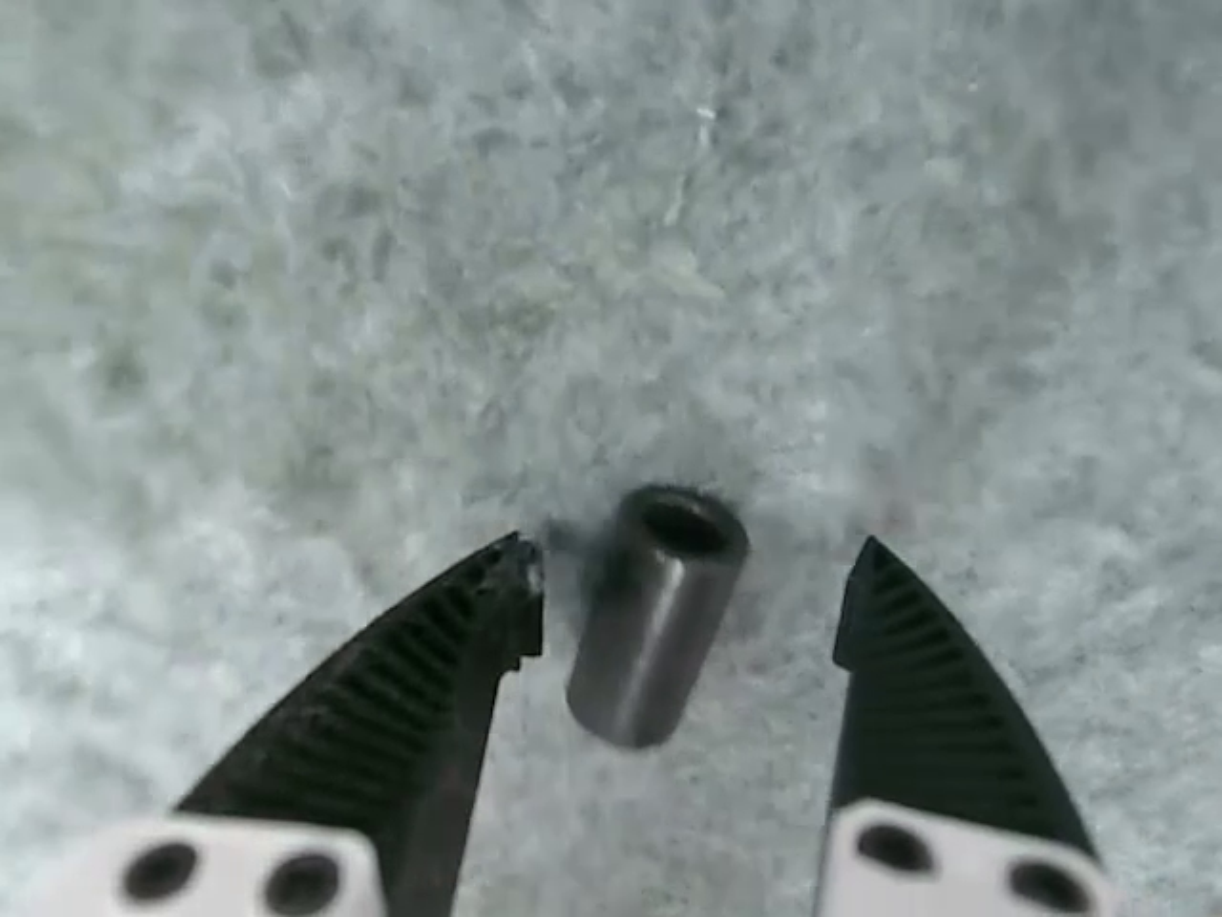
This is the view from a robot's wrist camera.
Edge to edge, the short dark metal sleeve spans two centimetres.
Measured end to end, the short dark metal sleeve is approximately four centimetres.
Looking through the camera, the short dark metal sleeve is about eleven centimetres away.
